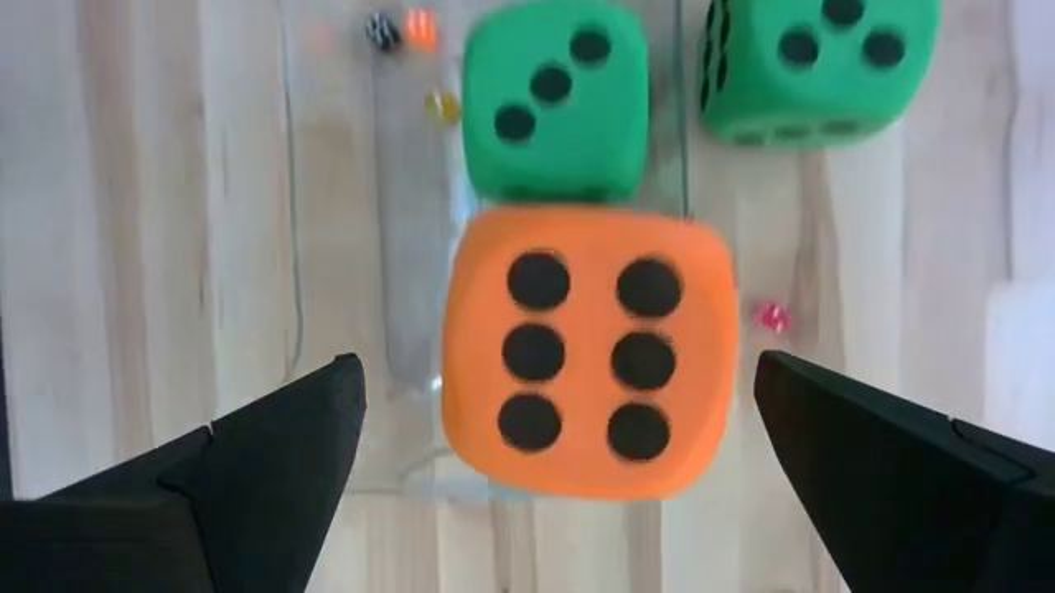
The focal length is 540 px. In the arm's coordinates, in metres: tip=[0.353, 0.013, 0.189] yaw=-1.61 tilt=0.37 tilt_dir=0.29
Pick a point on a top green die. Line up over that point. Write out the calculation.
Top green die: pixel (554, 74)
Spot straight below the gripper: (577, 365)
Gap right in the image: about -0.011 m
Gap up in the image: about 0.108 m
Image right, in the arm's axes = (cos(yaw), sin(yaw)) = (cos(-1.61), sin(-1.61)) = (-0.039, -0.999)
Image up, in the arm's axes = (-sin(yaw), cos(yaw)) = (0.999, -0.039)
Move = gap right * image right + gap up * image up = -0.011 * (-0.039, -0.999) + 0.108 * (0.999, -0.039) = (0.108, 0.007) m
Goal = tip + move = (0.353, 0.013) + (0.108, 0.007) = (0.461, 0.020) m
Distance to move = sqrt(0.108^2 + 0.007^2) = 0.108 m
Lined up already (within 0.02 m)? 0.108 >= 0.02, so no
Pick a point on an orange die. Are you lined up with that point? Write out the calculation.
Orange die: pixel (590, 322)
Spot straight below the gripper: (577, 365)
Gap right in the image: about 0.004 m
Gap up in the image: about 0.011 m
Image right, in the arm's axes = (cos(yaw), sin(yaw)) = (cos(-1.61), sin(-1.61)) = (-0.039, -0.999)
Image up, in the arm's axes = (-sin(yaw), cos(yaw)) = (0.999, -0.039)
Move = gap right * image right + gap up * image up = 0.004 * (-0.039, -0.999) + 0.011 * (0.999, -0.039) = (0.011, -0.004) m
Goal = tip + move = (0.353, 0.013) + (0.011, -0.004) = (0.364, 0.009) m
Distance to move = sqrt(0.011^2 + (-0.004)^2) = 0.012 m
Lined up (within 0.02 m)? 0.012 < 0.02, so yes
